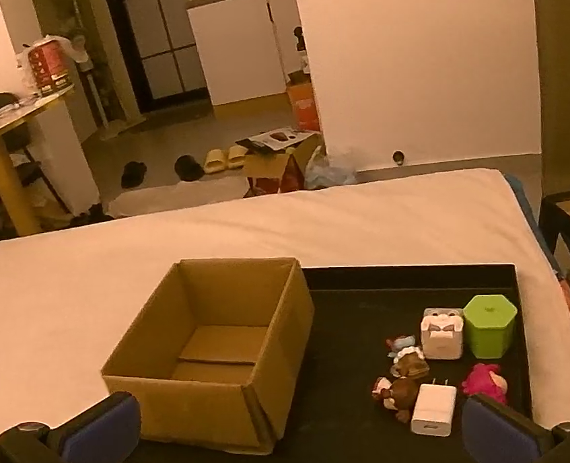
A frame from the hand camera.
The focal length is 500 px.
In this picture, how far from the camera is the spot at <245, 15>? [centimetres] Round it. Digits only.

270

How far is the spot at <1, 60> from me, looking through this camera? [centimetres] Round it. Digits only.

175

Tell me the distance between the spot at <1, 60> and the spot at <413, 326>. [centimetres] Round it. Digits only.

196

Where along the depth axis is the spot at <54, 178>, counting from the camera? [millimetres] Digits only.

1989

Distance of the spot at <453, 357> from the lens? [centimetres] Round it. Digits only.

49

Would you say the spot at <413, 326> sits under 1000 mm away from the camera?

Yes.

